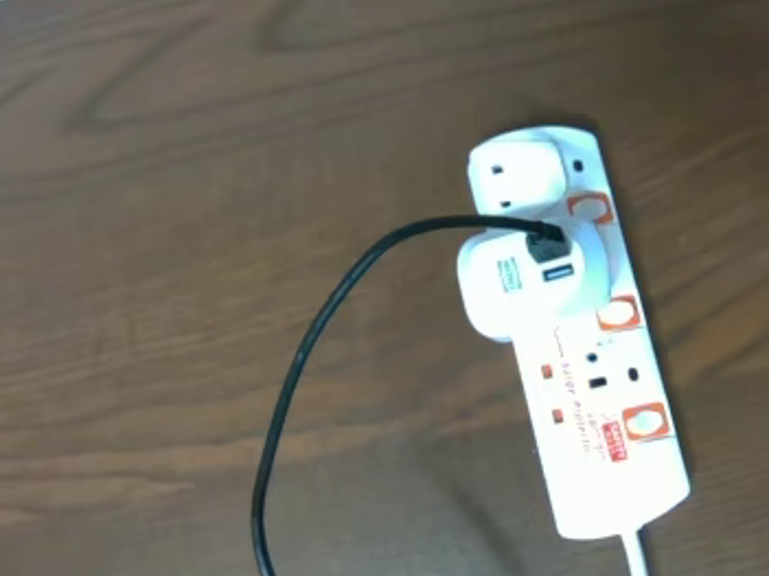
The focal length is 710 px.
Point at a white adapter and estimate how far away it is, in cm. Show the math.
Location: (557, 303)
Edge pixels: (505, 133), (619, 534)
Span in pixels = √((619 - 505)² + (534 - 133)²) = 417 px
True span ≈ 20.7 cm
Distance = focal length · true span / span in pixels = 710 · 20.7 / 417 = 35.2 cm
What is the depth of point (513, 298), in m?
0.326
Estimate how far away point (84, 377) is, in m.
0.430
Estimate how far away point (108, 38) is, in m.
0.457
